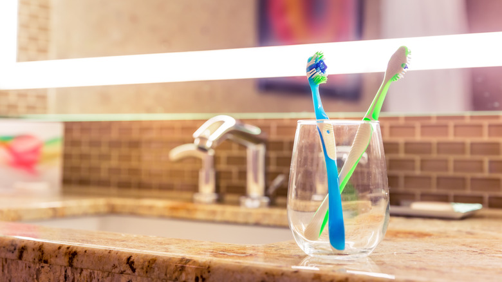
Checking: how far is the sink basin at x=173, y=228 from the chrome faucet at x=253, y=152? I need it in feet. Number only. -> 0.6
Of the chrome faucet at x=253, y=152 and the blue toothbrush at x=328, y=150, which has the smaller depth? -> blue toothbrush
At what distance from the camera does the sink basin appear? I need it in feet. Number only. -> 4.5
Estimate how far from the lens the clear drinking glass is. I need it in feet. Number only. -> 2.6
